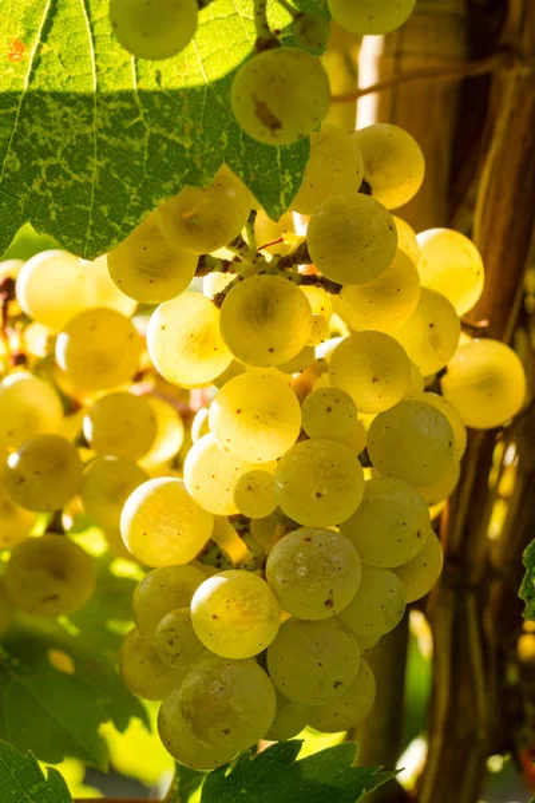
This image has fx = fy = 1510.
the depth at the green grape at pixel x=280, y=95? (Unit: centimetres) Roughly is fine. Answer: 22
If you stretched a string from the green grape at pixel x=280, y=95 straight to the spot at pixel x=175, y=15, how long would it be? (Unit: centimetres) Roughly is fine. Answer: 2
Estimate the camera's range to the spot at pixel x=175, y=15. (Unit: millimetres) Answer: 229
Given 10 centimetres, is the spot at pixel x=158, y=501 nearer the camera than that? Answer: nope
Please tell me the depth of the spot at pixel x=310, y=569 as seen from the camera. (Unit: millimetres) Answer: 244
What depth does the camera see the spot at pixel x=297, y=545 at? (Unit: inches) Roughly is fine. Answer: 10
